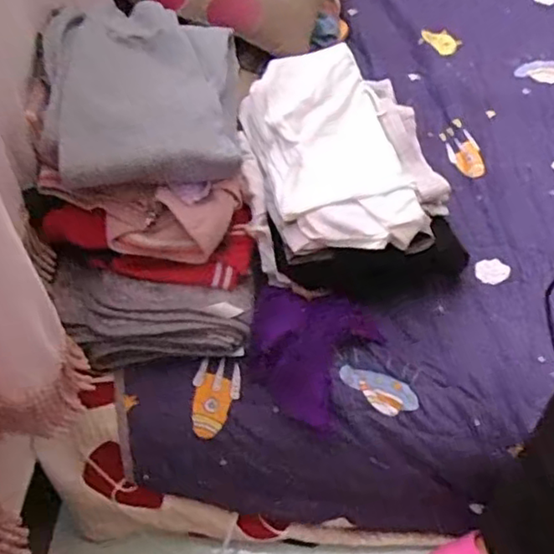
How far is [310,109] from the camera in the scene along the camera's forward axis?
89.9 centimetres

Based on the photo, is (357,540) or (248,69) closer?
(357,540)

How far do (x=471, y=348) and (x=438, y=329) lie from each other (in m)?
0.05

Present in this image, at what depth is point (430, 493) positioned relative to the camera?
0.87 meters

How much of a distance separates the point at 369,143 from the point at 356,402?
36.7cm

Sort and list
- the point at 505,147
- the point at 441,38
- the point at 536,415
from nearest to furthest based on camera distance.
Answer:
the point at 536,415 → the point at 505,147 → the point at 441,38

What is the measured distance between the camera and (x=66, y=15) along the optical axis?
2.826ft

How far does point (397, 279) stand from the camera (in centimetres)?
97.1

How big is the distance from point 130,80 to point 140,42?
0.358 ft

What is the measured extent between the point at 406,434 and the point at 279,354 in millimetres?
203

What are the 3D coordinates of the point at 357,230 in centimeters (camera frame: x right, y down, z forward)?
(10.6, -6.1, 82.5)

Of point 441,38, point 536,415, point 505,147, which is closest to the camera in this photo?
point 536,415

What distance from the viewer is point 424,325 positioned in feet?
3.03

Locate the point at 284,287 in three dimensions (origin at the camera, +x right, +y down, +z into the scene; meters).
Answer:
(0.011, 0.016, 0.938)

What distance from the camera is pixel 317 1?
1.32 metres

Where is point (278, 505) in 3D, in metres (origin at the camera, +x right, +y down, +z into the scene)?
(0.002, 0.321, 0.880)

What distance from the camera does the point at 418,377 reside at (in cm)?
87.5

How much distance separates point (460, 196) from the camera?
1.05 metres

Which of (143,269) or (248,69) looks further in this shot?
(248,69)

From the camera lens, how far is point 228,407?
0.86m

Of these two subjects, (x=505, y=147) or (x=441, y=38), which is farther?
(x=441, y=38)

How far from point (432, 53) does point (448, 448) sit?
88.3 cm

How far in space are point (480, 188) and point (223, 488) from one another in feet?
2.11
